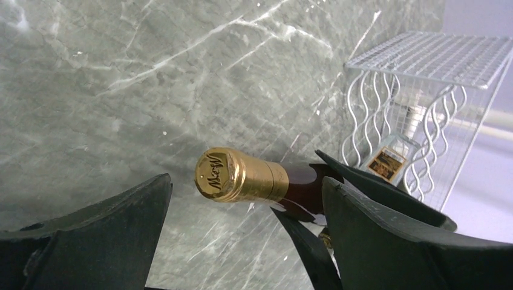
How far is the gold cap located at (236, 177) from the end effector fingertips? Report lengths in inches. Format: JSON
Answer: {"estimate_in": 0.8}
